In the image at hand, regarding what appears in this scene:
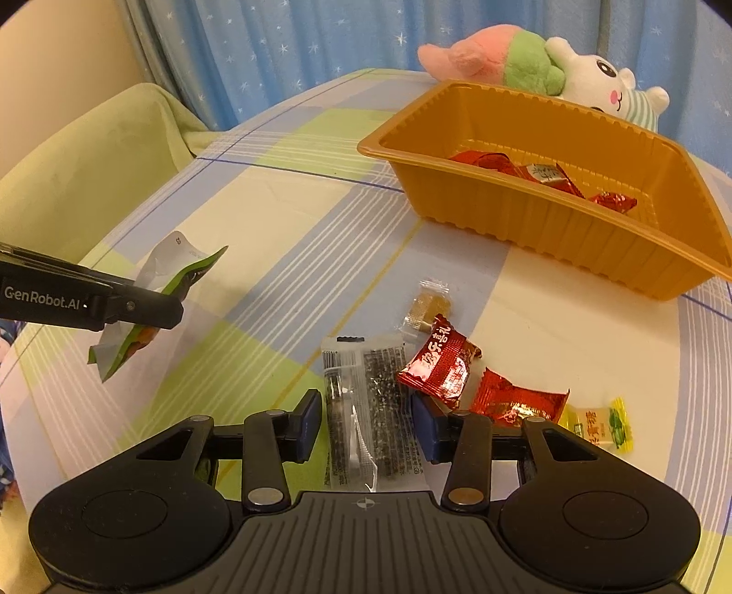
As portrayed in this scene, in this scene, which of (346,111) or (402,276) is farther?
(346,111)

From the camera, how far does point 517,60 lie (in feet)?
0.972

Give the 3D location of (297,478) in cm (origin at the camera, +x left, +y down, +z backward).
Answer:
(3.4, 8.1, -15.6)

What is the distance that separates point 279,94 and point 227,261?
0.861m

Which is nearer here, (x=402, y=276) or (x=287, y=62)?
(x=402, y=276)

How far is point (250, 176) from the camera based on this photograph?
34.2 centimetres

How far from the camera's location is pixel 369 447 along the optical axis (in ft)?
0.408

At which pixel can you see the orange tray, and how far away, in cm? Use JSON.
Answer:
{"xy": [540, 220], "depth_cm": 18.7}

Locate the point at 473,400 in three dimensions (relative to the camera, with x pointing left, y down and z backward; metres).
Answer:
(-0.056, 0.042, -0.166)

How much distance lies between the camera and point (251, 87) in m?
0.879

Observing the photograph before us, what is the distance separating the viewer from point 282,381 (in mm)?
190

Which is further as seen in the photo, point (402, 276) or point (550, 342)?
point (402, 276)

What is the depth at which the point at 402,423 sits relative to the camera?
0.130m

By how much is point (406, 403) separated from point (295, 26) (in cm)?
92.8

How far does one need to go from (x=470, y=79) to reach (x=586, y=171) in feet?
0.642

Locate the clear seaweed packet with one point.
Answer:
(366, 402)

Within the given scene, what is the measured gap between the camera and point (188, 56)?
821 mm

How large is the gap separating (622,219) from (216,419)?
256 millimetres

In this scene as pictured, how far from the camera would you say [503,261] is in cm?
22.3
